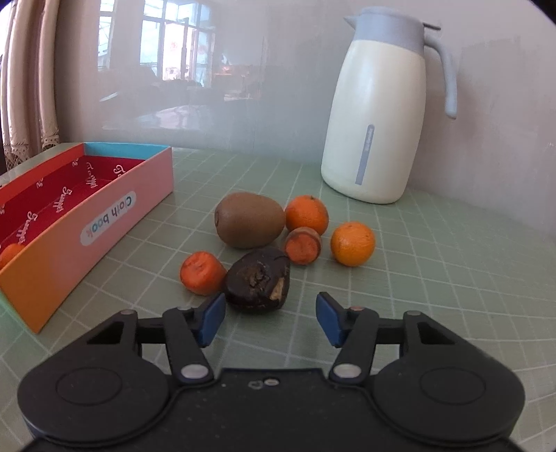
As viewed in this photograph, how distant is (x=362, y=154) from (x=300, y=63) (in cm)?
21.4

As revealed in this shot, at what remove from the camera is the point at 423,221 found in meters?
0.304

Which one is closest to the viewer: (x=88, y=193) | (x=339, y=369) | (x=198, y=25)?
(x=339, y=369)

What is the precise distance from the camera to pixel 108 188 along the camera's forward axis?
0.185m

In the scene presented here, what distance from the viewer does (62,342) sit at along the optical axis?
12.3 cm

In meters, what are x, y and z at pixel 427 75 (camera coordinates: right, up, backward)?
(0.260, 0.267, -0.311)

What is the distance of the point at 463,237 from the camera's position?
11.10 inches

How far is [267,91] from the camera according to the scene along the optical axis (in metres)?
0.406

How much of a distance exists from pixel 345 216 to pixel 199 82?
37.5 cm

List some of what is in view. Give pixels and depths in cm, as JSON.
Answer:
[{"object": "kiwi", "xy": [249, 220], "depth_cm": 20.7}, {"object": "dark shrivelled fruit", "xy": [258, 279], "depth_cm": 16.5}]

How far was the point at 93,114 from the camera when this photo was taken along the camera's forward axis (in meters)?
0.504

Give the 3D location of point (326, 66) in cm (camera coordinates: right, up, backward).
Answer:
(9.0, 28.2, -35.8)

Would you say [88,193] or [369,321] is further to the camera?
[88,193]

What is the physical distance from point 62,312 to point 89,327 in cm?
3.3

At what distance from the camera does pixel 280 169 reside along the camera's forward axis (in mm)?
394

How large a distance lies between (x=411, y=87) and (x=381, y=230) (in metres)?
0.183

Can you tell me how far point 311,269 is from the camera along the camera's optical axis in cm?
21.4

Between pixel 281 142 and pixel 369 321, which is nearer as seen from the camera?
pixel 369 321
